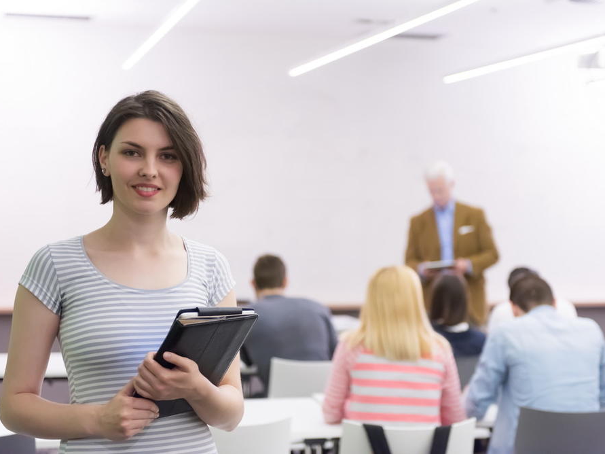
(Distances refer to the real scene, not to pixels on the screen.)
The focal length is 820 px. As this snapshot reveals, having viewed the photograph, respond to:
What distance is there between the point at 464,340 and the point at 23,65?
8.03 feet

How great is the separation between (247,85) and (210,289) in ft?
17.7

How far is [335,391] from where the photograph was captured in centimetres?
302

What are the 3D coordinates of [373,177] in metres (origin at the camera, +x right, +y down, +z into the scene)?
(0.62, -0.43, 7.10)

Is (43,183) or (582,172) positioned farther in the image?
(582,172)

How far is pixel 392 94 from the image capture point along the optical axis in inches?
281

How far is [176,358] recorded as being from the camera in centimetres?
131

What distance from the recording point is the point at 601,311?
498 cm

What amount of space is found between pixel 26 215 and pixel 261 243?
13.6ft

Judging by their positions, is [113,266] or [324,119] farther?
[324,119]

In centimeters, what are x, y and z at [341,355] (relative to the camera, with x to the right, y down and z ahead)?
(15, 49, 309)

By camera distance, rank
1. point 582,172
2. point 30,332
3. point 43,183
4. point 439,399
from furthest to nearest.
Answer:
point 582,172 → point 439,399 → point 43,183 → point 30,332

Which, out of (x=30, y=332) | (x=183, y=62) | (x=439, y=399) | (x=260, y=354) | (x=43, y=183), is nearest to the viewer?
(x=30, y=332)

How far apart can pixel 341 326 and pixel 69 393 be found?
4.27 metres

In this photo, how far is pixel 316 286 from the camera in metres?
7.03

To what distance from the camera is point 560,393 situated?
314cm

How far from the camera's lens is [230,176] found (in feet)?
22.3

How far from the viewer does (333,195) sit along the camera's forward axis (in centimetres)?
703

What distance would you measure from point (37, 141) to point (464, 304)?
2306 mm

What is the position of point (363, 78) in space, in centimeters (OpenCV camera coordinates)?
(53, -129, 707)

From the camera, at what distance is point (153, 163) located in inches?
56.5

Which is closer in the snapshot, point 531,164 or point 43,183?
point 43,183

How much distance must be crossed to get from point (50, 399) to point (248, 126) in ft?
17.7
